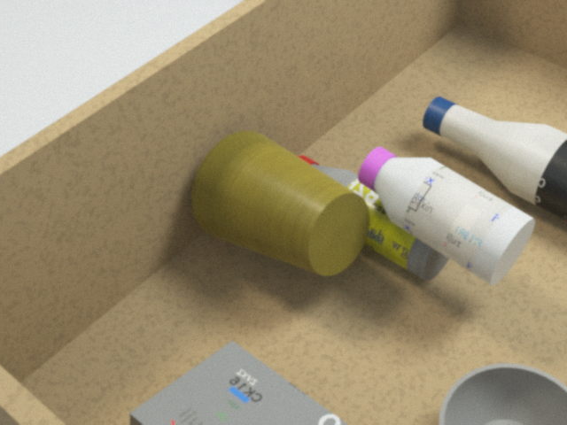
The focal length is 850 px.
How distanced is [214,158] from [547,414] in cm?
28.5

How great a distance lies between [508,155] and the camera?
650 mm

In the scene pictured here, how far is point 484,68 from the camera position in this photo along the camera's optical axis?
0.80 m

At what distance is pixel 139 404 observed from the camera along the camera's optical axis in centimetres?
57.0

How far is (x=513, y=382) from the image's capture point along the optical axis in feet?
1.76

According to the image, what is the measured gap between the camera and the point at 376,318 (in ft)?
1.99

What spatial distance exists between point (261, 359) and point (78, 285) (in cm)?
13.6

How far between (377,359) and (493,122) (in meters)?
0.22

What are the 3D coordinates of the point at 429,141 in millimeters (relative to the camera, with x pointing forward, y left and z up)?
(733, -127, 62)

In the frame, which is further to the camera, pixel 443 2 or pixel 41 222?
pixel 443 2

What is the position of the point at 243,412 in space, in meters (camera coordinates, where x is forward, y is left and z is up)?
(0.510, 0.024, -0.120)

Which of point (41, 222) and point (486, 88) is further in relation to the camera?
point (486, 88)

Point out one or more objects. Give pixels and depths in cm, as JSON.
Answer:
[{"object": "cup", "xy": [278, 204], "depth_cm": 57.2}]

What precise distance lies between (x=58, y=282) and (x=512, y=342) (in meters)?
0.31

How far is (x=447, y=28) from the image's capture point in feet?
2.74

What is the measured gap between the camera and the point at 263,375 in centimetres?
53.5

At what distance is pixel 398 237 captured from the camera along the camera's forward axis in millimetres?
611
